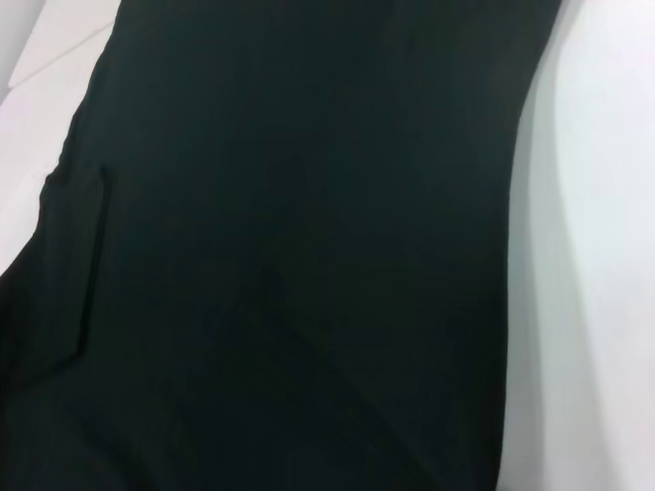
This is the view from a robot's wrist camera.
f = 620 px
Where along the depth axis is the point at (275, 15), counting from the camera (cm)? 44.0 cm
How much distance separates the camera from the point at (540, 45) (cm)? 30.9 cm
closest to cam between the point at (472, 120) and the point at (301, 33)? the point at (472, 120)
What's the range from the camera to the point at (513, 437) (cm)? 25.0 cm
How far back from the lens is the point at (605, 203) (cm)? 25.7 cm
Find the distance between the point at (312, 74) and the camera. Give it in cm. 39.0 cm
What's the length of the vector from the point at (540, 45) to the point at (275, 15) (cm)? 20.4 cm
